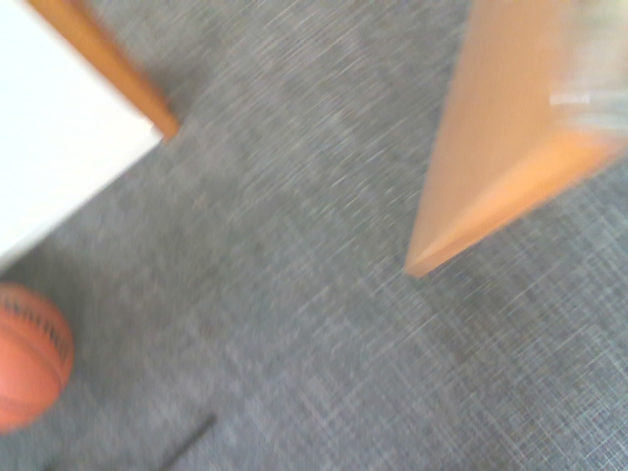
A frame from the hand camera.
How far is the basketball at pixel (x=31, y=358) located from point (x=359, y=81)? 75.0cm.
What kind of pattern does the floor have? Fine crosshatched lines
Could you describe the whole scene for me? The camera looks down at a grey floor with a fine woven look, and the view is a bit blurry. An orange ball is partly in view at the left edge, below a white surface with a wood-coloured edge in the upper left corner. On the right, a blurred orange-brown, wood-like piece comes to a pointed corner, and a thin dark object lies near the bottom.
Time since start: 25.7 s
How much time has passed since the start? 25.7 seconds
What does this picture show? It shows a blurry view of a grey floor with part of an orange ball on the left and wood-coloured pieces near the top corners.
